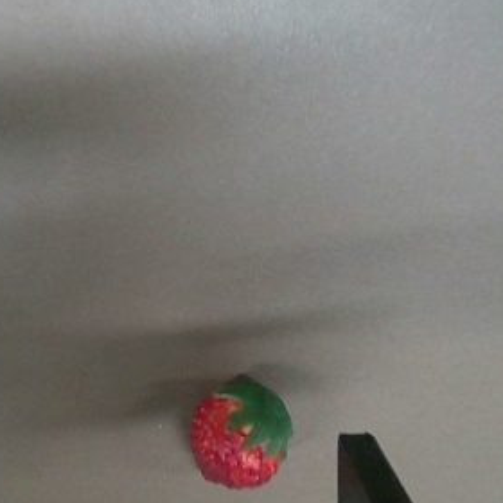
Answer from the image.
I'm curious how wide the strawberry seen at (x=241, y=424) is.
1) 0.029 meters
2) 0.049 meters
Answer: 1
